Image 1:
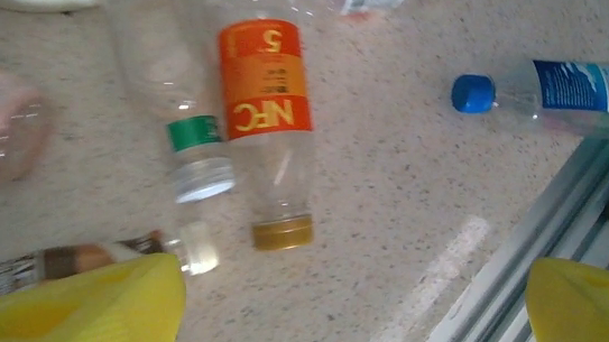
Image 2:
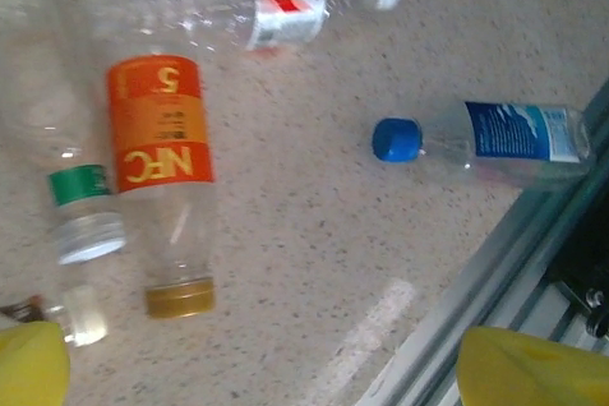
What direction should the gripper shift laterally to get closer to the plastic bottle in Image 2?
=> Right
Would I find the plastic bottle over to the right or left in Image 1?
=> Right
